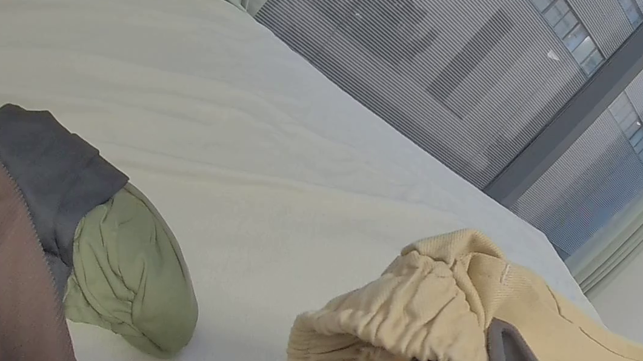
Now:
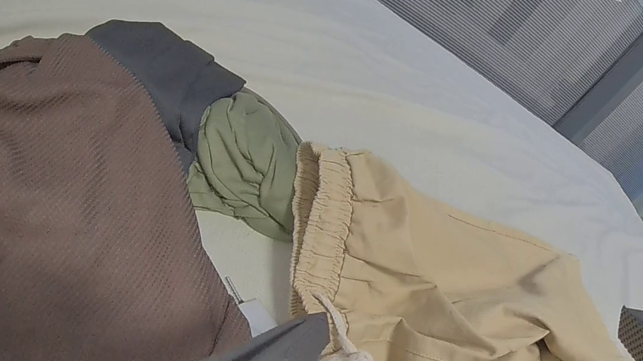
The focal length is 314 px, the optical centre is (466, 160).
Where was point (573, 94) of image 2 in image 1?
[510, 151]
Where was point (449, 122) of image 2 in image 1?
[364, 200]
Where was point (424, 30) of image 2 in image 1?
[359, 87]
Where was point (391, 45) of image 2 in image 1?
[312, 111]
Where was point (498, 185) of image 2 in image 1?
hidden
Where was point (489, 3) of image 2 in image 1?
[426, 62]
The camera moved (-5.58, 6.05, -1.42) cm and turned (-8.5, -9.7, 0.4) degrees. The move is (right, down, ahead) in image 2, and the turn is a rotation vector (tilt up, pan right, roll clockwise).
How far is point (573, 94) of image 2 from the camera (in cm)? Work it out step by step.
Match in image 1: (510, 151)
Lens distortion: small
Without the rotation = (510, 151) rotated by (8.5, 9.7, -0.4) degrees = (567, 102)
Disparity in y = 102 − 94 = 8 px, too small to triangulate
Depth by eye ≈ 148.6 cm
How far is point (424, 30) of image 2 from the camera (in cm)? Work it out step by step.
Match in image 1: (359, 87)
Lens distortion: too large to triangulate
Depth by eye ≈ 119.4 cm
